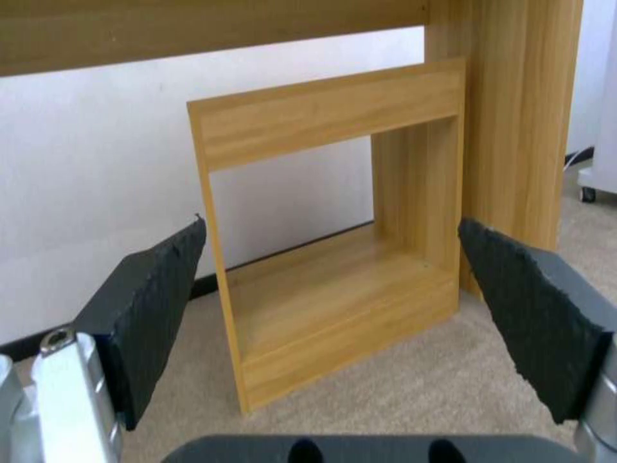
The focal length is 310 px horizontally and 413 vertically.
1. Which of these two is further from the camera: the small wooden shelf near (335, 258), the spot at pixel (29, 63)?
small wooden shelf near (335, 258)
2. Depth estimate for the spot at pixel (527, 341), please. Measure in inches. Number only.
3.7
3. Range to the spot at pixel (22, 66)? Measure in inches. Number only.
22.2
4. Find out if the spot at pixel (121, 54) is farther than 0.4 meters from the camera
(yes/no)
yes
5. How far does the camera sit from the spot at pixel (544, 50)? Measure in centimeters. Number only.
54.7
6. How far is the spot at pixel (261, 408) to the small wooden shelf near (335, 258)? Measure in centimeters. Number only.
39.5
